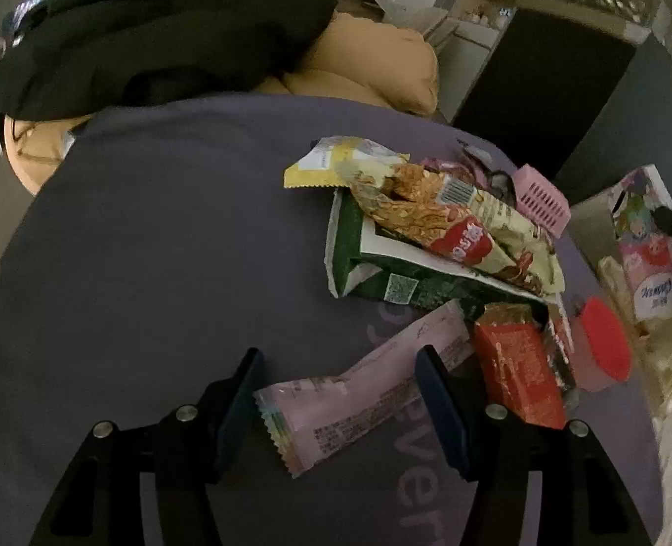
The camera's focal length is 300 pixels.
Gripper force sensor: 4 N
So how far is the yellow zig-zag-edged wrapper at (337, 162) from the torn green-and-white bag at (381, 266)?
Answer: 5.7 cm.
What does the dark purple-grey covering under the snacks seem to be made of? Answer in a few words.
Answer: Soft woven fabric
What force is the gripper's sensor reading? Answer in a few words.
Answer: 4 N
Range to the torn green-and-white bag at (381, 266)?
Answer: 13.7 cm.
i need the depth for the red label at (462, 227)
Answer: 12.9 cm.
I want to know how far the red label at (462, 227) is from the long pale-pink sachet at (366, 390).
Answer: 8.3 cm.
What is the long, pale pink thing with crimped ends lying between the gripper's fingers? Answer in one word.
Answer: Sachet
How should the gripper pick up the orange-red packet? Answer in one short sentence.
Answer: Grip it gently by its sides so the contents don't get crushed.
